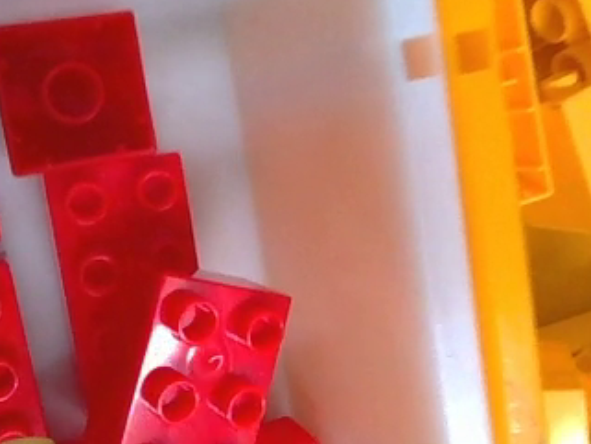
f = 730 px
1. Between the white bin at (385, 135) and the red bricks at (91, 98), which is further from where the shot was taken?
red bricks
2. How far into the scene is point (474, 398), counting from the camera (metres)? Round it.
0.13
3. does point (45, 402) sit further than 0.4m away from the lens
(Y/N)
N
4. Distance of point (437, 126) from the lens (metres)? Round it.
0.12
